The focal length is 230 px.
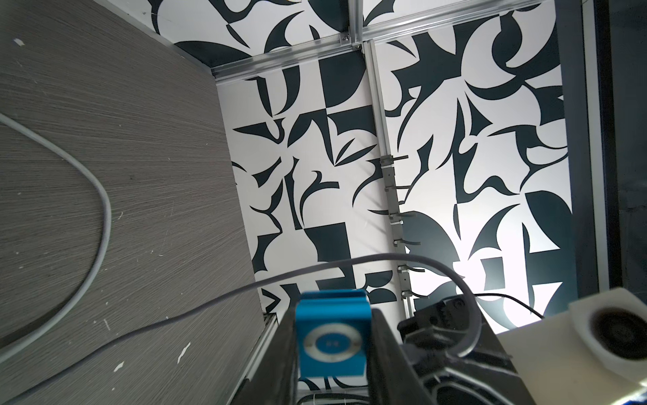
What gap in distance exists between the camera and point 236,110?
2.341 ft

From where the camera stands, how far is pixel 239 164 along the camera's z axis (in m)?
0.734

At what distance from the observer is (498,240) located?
2.171 ft

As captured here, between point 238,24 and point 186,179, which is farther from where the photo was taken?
point 238,24

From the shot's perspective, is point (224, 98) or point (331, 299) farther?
point (224, 98)

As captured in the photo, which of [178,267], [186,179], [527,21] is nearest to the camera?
[178,267]

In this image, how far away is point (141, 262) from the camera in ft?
1.170

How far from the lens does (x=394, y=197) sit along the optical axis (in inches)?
25.89

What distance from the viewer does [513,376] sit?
0.110 metres

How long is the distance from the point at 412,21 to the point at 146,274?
794mm

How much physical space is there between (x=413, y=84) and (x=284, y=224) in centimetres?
55.3

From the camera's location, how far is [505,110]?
24.40 inches

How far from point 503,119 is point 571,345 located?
665 mm

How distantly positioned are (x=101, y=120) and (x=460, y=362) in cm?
48.6

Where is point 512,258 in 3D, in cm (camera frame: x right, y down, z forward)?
(53.6, 17.5, 66.4)

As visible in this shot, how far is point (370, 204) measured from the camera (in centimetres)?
69.7

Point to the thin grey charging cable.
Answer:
[350, 262]

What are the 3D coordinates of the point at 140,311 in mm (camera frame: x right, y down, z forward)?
(-289, 165, 344)
